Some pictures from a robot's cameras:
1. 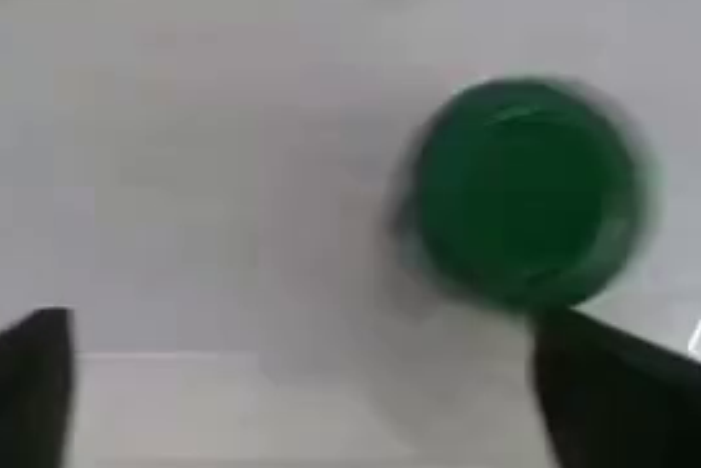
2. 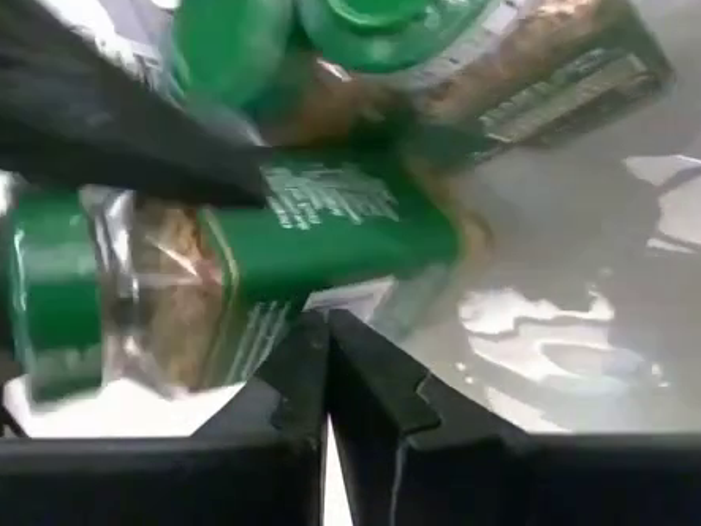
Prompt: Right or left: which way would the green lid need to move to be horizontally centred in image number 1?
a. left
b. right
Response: a. left

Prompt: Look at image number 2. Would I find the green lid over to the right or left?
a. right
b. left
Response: b. left

